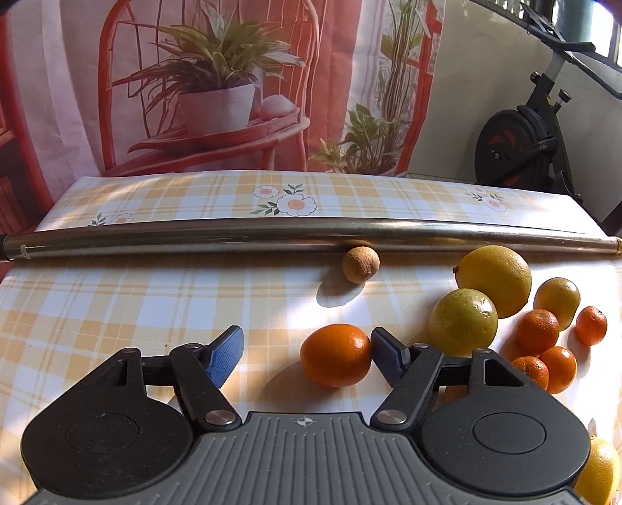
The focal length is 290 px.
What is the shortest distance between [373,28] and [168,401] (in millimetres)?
751

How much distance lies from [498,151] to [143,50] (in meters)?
1.30

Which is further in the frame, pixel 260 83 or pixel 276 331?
pixel 260 83

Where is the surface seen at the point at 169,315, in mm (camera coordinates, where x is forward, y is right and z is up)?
(182, -93, -36)

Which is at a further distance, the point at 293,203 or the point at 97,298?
the point at 293,203

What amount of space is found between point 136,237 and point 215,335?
0.10 metres

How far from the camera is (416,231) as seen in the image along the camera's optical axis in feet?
0.73

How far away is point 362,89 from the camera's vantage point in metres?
0.61

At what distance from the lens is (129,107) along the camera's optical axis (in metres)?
0.34

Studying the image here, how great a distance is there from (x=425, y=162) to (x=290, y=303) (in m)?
1.35

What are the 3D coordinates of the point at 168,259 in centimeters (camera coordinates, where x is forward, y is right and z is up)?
(21.7, -11.0, 0.3)

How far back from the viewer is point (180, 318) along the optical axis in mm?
181

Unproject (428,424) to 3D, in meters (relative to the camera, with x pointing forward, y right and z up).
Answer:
(0.055, 0.028, -0.037)

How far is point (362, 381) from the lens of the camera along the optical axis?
16.1cm

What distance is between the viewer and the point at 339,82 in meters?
0.56

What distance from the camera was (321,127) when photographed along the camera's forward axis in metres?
0.62

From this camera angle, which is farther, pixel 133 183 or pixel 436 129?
pixel 436 129

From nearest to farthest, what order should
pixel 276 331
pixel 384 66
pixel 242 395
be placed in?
pixel 242 395, pixel 276 331, pixel 384 66

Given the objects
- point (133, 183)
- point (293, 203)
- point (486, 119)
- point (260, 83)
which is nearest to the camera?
point (293, 203)

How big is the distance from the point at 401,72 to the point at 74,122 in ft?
2.50

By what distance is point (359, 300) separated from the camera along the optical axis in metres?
0.20

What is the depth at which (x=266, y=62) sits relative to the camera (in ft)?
1.39

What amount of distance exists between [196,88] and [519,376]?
506 millimetres
